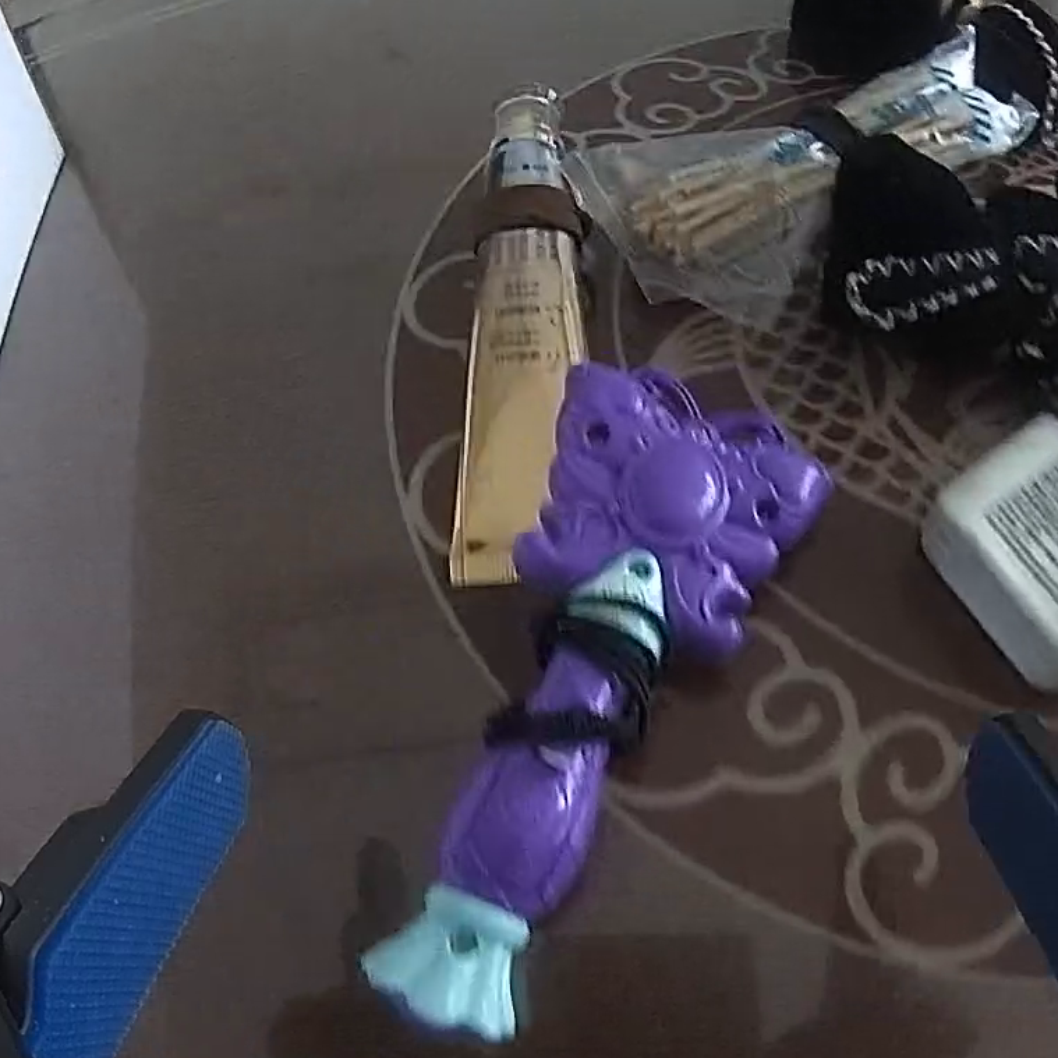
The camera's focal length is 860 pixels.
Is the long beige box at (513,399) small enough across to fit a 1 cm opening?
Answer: No.
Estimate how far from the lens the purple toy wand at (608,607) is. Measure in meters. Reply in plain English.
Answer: Relative to the camera, the purple toy wand at (608,607) sits at a depth of 0.137 m.
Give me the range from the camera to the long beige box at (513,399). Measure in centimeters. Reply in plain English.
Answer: From the lens, the long beige box at (513,399) is about 17.5 cm away.
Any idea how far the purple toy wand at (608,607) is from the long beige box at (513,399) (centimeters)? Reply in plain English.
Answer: The distance of the purple toy wand at (608,607) from the long beige box at (513,399) is about 5.6 cm.
